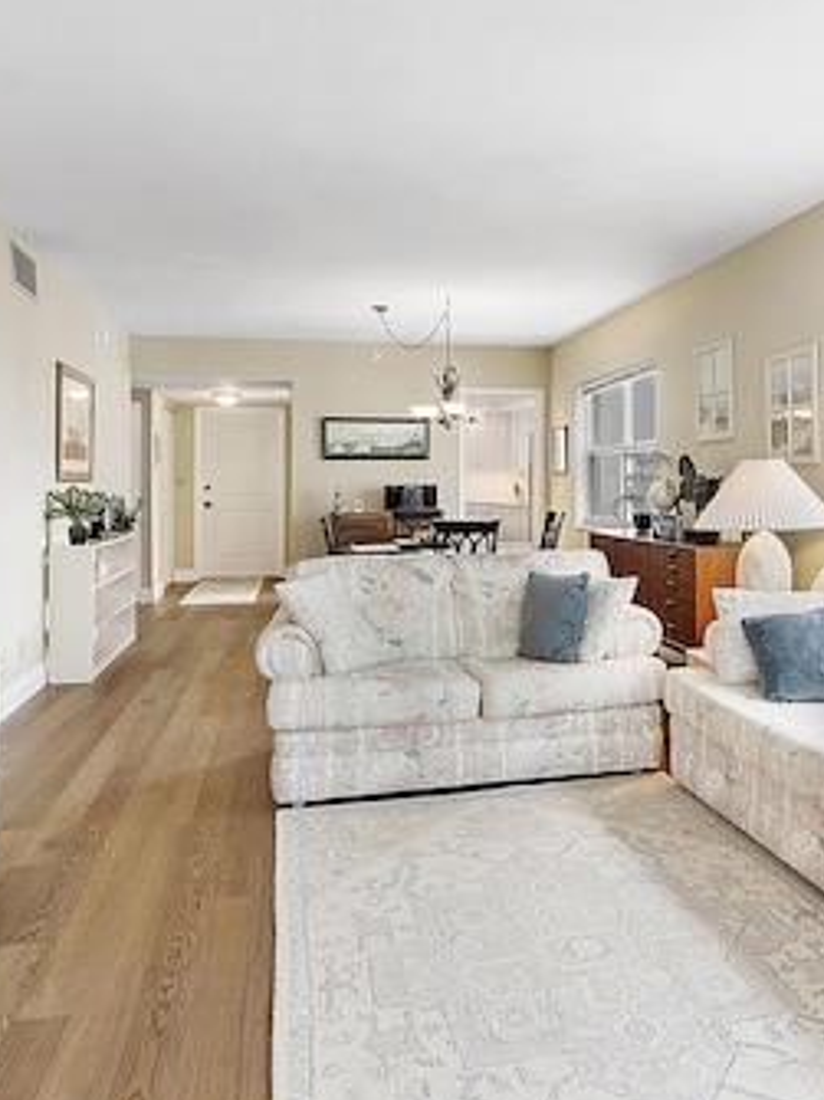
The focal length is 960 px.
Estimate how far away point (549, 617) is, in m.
4.012
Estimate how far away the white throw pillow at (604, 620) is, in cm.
397.1
